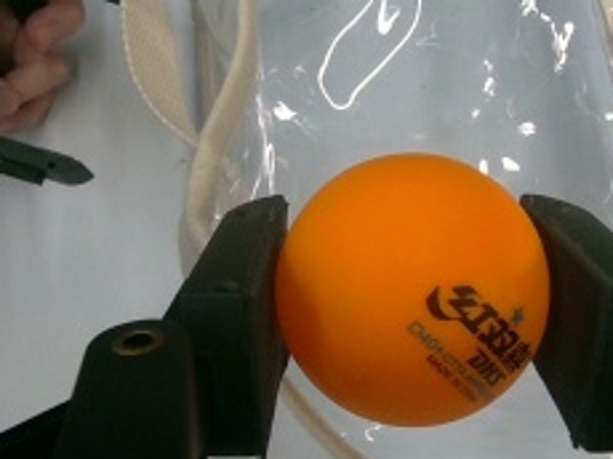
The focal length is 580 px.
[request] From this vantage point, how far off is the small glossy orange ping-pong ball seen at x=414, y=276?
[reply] The depth is 8.3 cm.
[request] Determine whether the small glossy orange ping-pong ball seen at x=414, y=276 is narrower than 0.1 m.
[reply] Yes.
